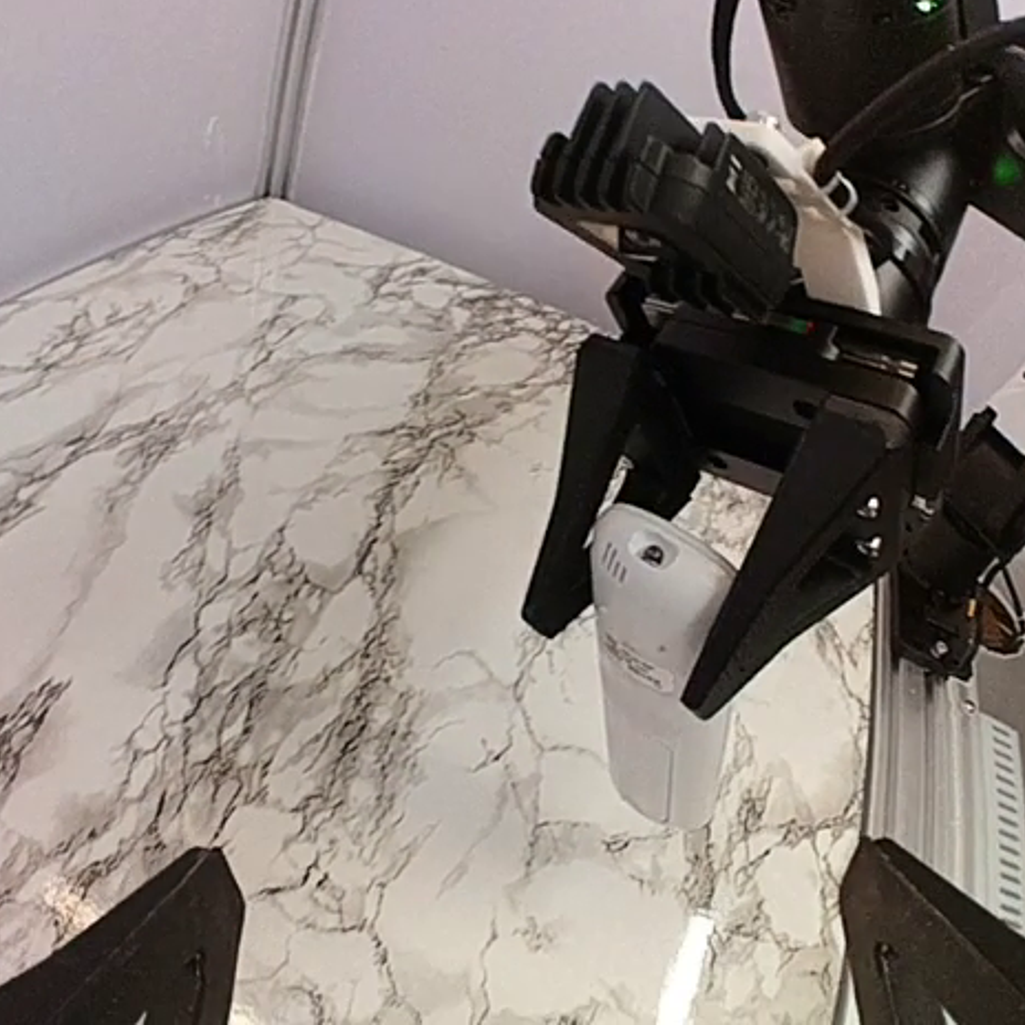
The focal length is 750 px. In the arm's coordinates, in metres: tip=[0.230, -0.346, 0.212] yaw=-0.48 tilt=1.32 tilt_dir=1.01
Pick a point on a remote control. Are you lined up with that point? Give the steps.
Remote control: at (659, 694)
Spot straight below the gripper: below the image
Gap right in the image: about 0.047 m
Gap up in the image: about 0.080 m
Image right, in the arm's axes = (cos(yaw), sin(yaw)) = (cos(-0.48), sin(-0.48)) = (0.887, -0.462)
Image up, in the arm's axes = (-sin(yaw), cos(yaw)) = (0.462, 0.887)
Move = gap right * image right + gap up * image up = 0.047 * (0.887, -0.462) + 0.080 * (0.462, 0.887) = (0.079, 0.049) m
Target = tip + move = (0.230, -0.346) + (0.079, 0.049) = (0.309, -0.297) m
Length of the move = sqrt(0.079^2 + 0.049^2) = 0.093 m
Lined up (within 0.02 m)? 0.093 >= 0.02, so no
